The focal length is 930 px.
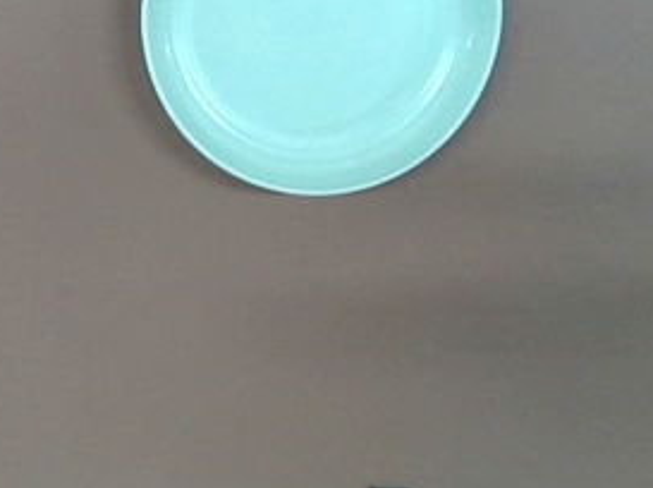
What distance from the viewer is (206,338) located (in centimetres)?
58.1

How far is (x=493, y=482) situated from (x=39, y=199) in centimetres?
34.4

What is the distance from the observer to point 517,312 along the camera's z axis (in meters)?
0.606

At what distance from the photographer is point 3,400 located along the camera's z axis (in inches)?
22.57

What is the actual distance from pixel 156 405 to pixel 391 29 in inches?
10.75

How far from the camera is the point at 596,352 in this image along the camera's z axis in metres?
0.622

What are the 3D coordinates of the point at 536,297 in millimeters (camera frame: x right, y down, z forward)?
(126, 32, 605)

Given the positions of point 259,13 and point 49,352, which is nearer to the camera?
point 259,13

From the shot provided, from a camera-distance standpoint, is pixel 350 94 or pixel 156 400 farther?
pixel 156 400

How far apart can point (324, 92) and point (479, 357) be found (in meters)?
0.197

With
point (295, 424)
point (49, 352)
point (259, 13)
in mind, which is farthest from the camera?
point (295, 424)

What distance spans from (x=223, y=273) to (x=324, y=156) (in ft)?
0.314

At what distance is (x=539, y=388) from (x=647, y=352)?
0.070 metres

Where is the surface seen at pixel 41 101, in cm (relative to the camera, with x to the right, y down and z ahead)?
(-16.7, -8.3, 52.2)

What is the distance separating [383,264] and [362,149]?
0.077 m

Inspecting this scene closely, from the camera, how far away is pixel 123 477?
0.601 meters

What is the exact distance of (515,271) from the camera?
598mm

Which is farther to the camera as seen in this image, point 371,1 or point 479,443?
point 479,443

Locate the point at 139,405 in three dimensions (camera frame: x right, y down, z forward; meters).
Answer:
(-0.120, 0.103, 0.588)

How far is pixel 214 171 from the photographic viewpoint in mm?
550

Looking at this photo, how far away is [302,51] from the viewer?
0.533 meters

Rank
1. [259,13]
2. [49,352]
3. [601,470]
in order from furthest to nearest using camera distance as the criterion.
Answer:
[601,470], [49,352], [259,13]

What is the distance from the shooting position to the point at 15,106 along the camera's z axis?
0.520 m
